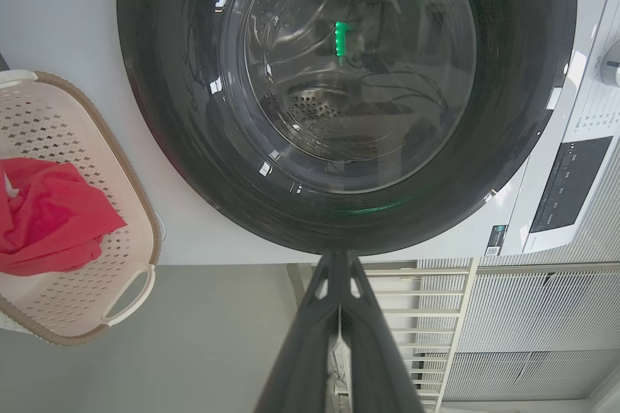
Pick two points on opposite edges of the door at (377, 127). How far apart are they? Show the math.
True span ≈ 46.1 cm
Endpoints: (151, 127), (542, 127)
Span in the image = 542 − 151 = 391 px
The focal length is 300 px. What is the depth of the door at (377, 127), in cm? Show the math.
Distance = focal length × true span / span in the image = 300 × 46.1 / 391 = 35.4 cm
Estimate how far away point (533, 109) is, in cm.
31.9
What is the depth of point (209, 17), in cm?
31.0
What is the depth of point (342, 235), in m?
0.431
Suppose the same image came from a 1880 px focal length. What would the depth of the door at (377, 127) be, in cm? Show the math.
Distance = focal length × true span / span in the image = 1880 × 46.1 / 391 = 221.7 cm
